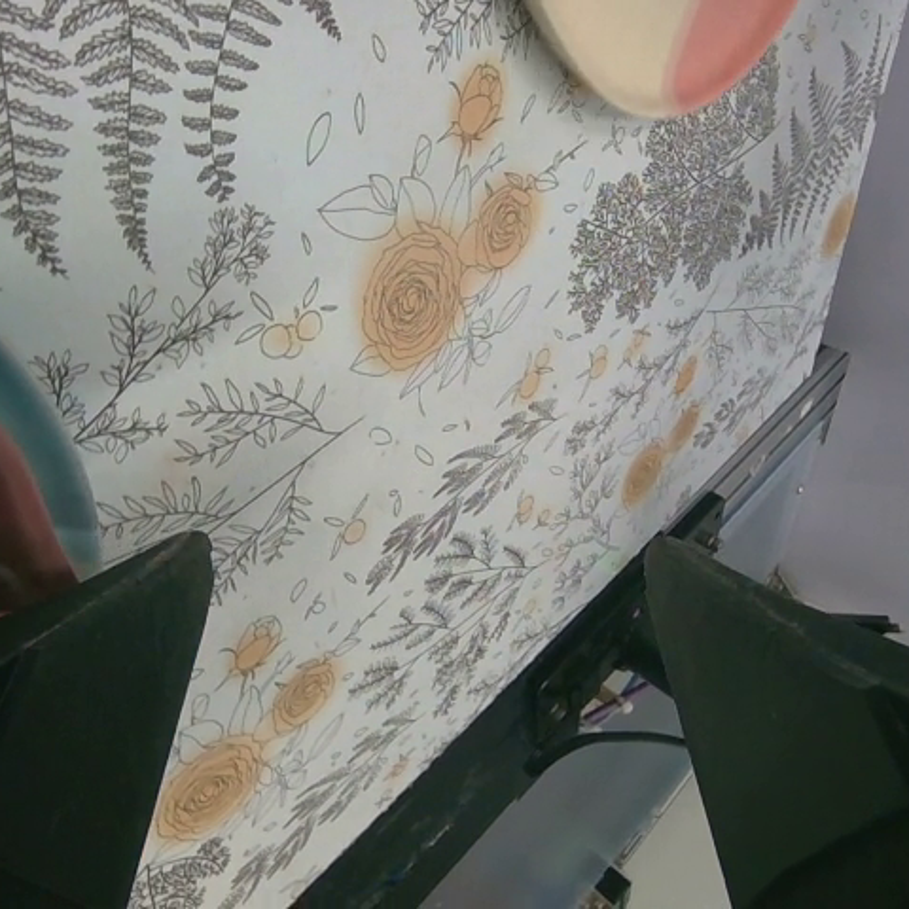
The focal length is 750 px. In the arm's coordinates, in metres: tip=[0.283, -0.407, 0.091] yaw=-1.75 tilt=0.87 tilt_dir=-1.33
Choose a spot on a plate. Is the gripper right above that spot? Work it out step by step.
Plate: pixel (658, 57)
Where the gripper would land: (228, 433)
Gap right in the image ≈ 0.163 m
Gap up in the image ≈ 0.079 m
Image right, in the arm's axes = (cos(yaw), sin(yaw)) = (cos(-1.75), sin(-1.75)) = (-0.178, -0.984)
Image up, in the arm's axes = (-sin(yaw), cos(yaw)) = (0.984, -0.178)
Move = gap right × image right + gap up × image up = 0.163 × (-0.178, -0.984) + 0.079 × (0.984, -0.178) = (0.049, -0.174) m
Target = tip + move = (0.283, -0.407) + (0.049, -0.174) = (0.332, -0.581) m
Length of the move = √(0.049² + (-0.174)²) = 0.181 m
Lined up (within 0.02 m)? 0.181 ≥ 0.02, so no
